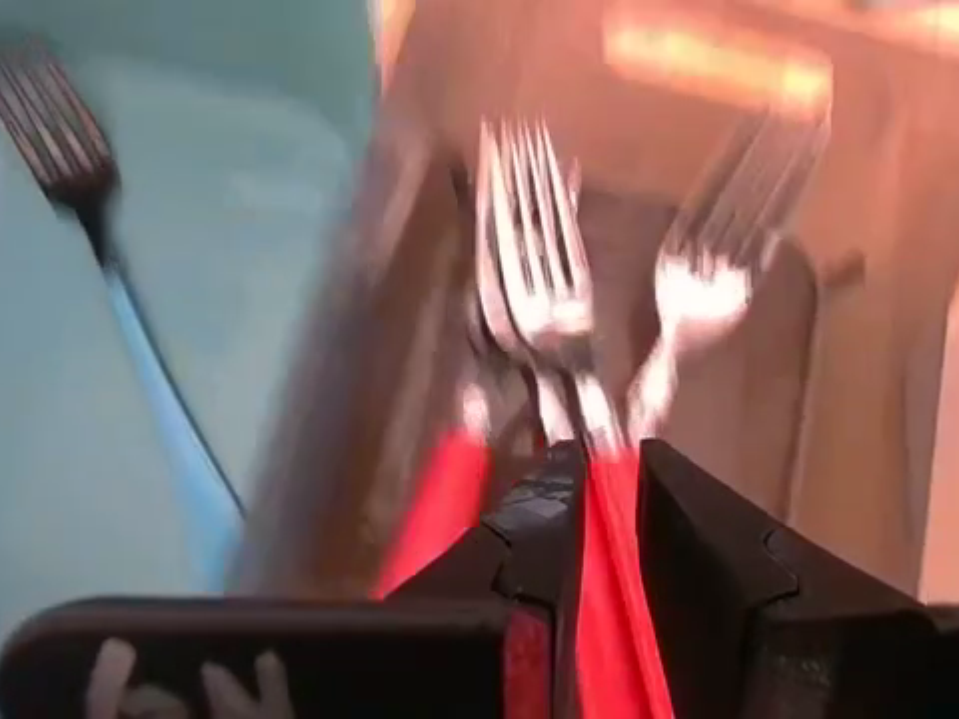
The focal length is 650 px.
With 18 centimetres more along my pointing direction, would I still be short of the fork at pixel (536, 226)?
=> No
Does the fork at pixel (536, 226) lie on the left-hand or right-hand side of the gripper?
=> Left, I think.
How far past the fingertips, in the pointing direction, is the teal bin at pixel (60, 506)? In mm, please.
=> 51 millimetres in the pointing direction.
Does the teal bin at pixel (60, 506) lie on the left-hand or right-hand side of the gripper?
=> Left.
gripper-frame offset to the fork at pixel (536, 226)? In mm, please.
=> Move the gripper 14 millimetres left, 29 millimetres up and 99 millimetres forward.
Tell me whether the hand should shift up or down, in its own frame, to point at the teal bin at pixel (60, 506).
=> Go down.
